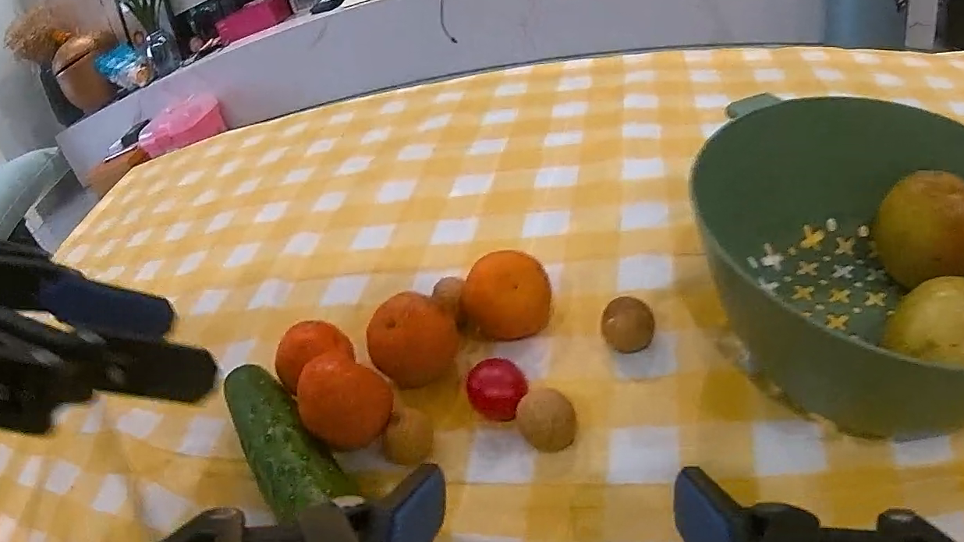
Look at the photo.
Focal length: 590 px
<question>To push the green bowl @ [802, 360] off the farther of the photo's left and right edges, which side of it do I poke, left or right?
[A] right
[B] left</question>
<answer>A</answer>
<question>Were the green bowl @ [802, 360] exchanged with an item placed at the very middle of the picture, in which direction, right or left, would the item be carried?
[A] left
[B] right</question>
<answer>B</answer>
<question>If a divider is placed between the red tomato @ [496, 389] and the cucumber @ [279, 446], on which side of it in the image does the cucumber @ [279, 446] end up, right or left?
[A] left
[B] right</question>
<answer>A</answer>
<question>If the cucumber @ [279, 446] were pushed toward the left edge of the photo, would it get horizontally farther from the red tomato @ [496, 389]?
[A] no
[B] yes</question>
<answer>B</answer>
